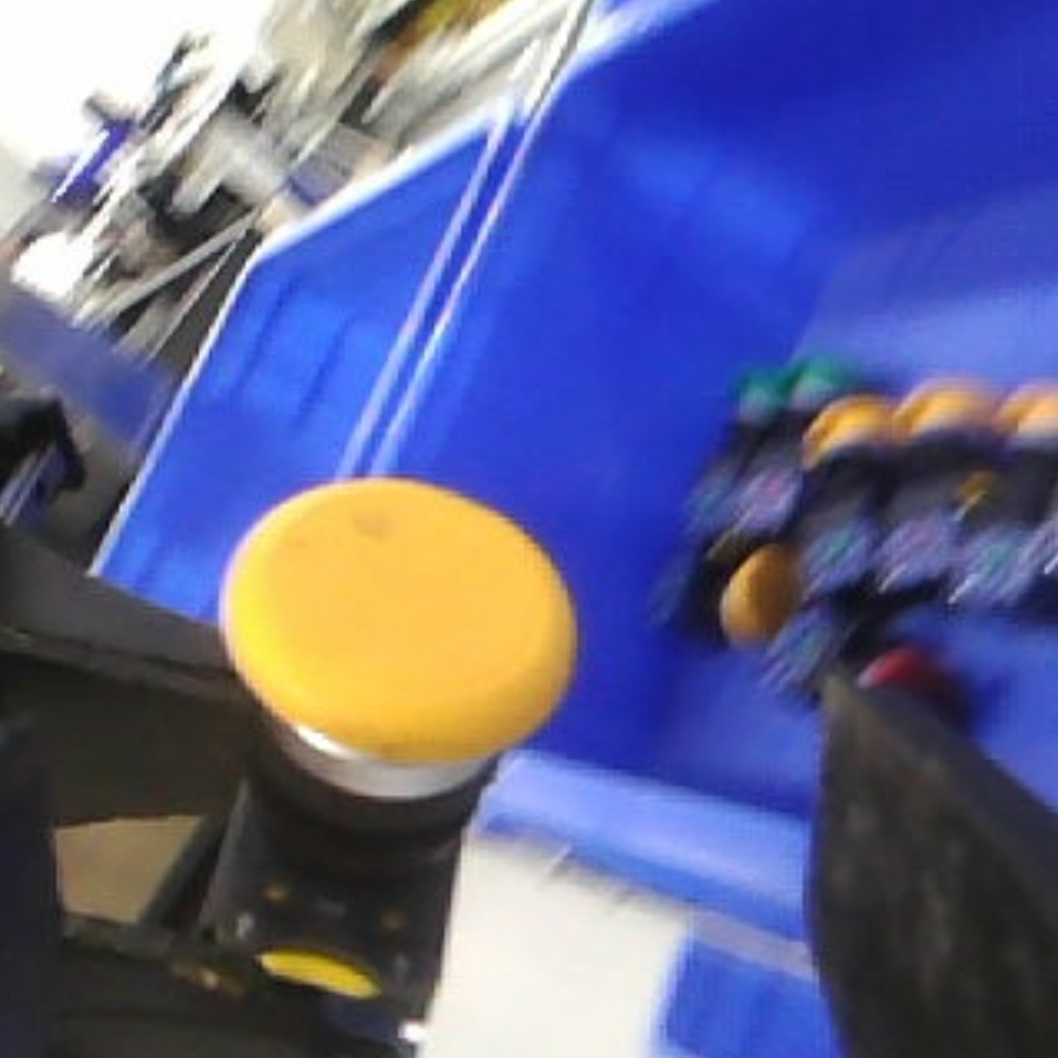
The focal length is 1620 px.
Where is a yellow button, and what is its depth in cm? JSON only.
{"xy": [396, 621], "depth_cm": 16.0}
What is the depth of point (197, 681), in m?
0.198
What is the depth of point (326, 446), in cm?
110.6
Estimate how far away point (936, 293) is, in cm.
65.6
